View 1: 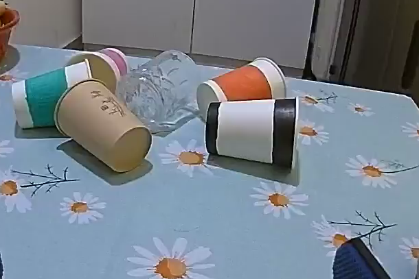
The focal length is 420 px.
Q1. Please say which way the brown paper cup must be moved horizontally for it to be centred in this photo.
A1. right

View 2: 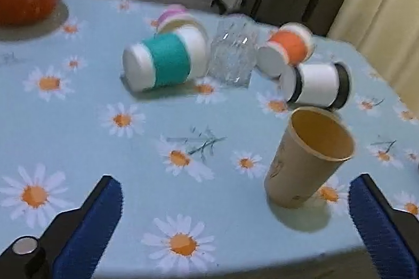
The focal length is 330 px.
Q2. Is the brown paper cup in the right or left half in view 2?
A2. right

